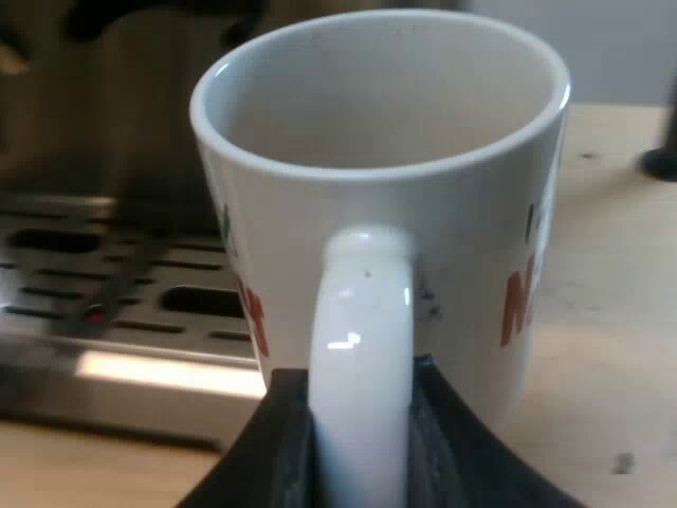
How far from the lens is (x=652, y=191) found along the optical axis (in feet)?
1.641

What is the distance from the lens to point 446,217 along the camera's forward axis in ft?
0.410

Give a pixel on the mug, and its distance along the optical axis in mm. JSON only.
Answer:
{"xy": [381, 212], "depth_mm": 120}

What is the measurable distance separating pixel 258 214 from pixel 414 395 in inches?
2.07

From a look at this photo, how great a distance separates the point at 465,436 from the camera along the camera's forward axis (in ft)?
0.269

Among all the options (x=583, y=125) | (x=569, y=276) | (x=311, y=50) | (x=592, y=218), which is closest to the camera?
(x=311, y=50)

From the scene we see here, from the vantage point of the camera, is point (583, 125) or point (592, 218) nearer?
point (592, 218)

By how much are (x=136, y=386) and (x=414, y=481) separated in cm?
22.4

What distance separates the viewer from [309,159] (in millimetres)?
184

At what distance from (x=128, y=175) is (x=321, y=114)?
22.7cm

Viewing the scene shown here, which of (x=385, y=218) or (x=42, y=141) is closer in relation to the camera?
(x=385, y=218)

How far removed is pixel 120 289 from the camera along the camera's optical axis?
33.3cm

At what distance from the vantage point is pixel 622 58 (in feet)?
2.089

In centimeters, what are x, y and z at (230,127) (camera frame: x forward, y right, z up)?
(15.7, -2.9, 3.3)

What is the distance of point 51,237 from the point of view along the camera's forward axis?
372 millimetres

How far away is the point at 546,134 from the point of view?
0.133 m

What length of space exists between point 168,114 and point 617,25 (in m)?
0.471

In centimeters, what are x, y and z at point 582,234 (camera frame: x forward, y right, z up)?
(45.8, 16.5, 2.2)
